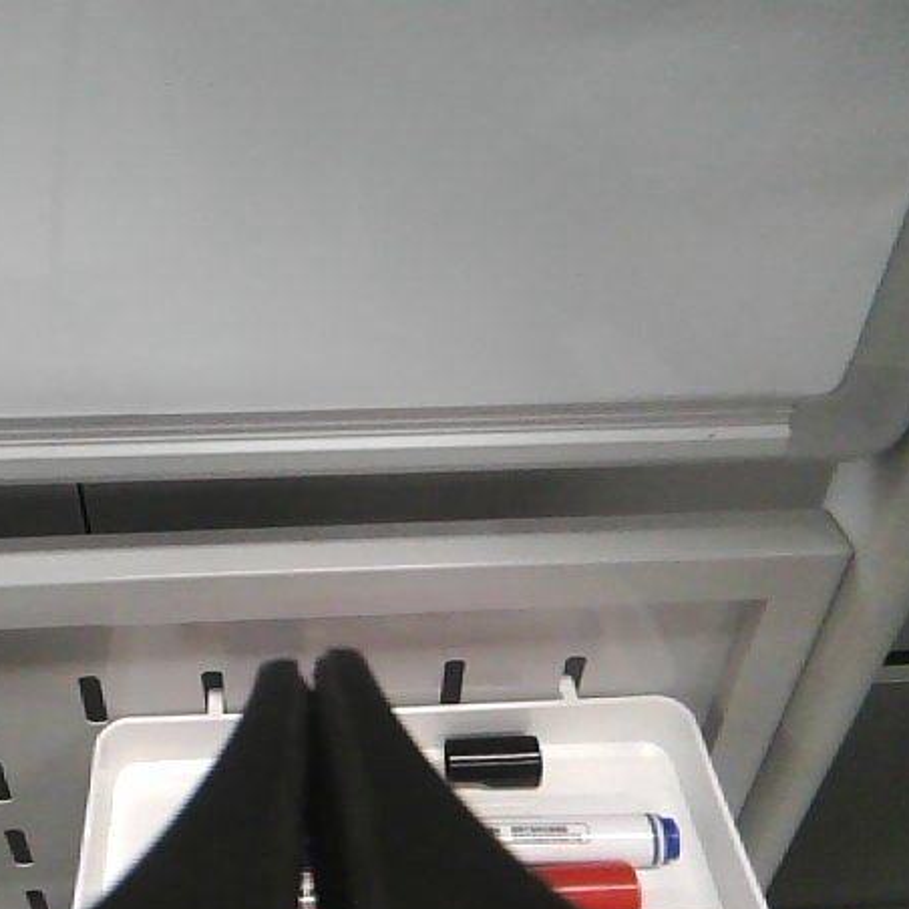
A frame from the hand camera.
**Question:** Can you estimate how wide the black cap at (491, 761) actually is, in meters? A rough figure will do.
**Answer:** Close to 0.02m.

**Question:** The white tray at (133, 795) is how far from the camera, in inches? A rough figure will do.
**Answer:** 13in or so.

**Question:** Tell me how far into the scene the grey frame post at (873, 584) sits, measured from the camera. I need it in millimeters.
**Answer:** Its depth is about 291mm.

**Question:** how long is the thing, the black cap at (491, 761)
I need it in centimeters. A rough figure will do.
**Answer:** 3cm, roughly.

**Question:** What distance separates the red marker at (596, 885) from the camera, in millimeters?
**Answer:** Approximately 298mm.

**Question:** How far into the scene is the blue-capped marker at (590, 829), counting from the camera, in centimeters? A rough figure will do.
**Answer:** Somewhere near 31cm.

